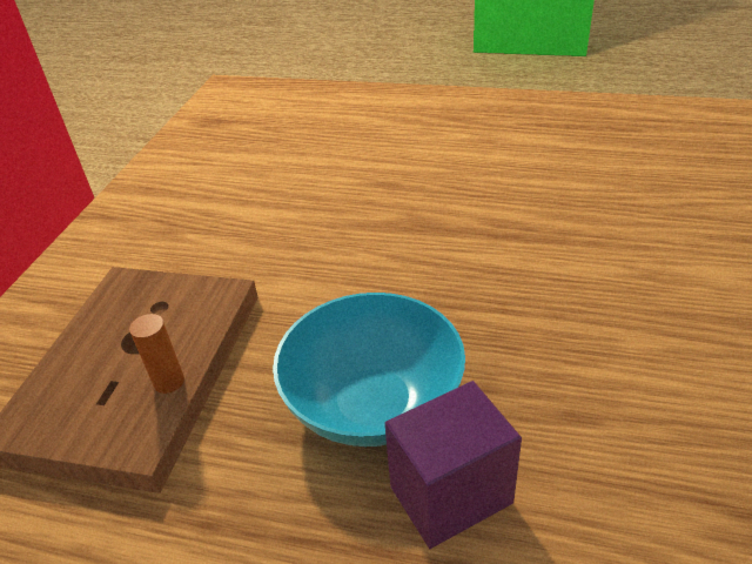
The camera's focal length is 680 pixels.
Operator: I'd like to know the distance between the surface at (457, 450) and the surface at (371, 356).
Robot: 6.9 inches
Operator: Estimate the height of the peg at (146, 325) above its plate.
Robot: 2.5 inches
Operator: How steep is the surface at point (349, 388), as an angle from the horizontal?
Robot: 0 deg
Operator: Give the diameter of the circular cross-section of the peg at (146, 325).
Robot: 1.0 inches
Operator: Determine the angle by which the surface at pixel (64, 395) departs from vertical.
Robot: 90 deg
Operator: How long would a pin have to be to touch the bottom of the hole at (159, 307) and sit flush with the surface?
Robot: 0.2 inches
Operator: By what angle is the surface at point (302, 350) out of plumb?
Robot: 28 deg
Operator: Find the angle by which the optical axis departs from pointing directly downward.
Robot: 49 deg
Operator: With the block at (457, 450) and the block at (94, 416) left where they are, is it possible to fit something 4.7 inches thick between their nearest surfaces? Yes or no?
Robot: yes
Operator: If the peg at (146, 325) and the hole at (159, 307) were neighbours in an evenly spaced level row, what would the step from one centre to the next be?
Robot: 3.7 inches
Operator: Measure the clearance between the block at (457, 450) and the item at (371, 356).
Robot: 0.2 inches
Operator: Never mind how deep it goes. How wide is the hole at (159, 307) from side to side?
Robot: 0.7 inches
